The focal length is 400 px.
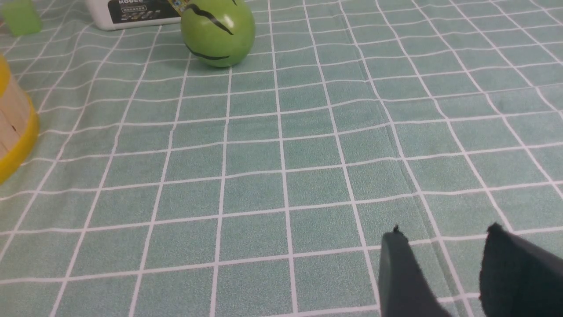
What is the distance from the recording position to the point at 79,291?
0.248 metres

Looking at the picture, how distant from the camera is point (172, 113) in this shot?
0.382 m

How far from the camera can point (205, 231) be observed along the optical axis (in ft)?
0.904

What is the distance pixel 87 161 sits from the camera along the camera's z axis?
0.338 metres

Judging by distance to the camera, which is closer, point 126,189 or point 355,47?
point 126,189

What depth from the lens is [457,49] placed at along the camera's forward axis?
432 mm

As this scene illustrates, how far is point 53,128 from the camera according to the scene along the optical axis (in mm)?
376

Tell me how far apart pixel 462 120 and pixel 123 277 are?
0.950ft

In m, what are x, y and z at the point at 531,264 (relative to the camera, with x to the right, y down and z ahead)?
(0.054, 0.022, 0.090)

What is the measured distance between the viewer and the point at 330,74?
41.4 centimetres

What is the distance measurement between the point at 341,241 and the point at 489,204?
107mm

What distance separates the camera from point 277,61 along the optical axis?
0.443m

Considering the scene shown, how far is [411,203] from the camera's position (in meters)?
0.281

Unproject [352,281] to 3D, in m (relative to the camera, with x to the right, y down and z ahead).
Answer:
(0.038, 0.069, 0.240)

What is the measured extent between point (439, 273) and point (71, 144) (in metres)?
0.318

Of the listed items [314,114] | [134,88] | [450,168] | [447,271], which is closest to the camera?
[447,271]

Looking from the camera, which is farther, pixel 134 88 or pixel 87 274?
pixel 134 88

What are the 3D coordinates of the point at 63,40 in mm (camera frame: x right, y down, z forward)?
(-291, -161, 516)

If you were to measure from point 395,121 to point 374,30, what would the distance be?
7.08 inches

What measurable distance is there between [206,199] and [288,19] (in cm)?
31.6

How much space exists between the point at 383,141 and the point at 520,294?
248 mm

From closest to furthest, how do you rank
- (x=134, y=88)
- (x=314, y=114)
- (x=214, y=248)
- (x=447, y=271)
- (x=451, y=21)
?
1. (x=447, y=271)
2. (x=214, y=248)
3. (x=314, y=114)
4. (x=134, y=88)
5. (x=451, y=21)

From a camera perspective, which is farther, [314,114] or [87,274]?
[314,114]
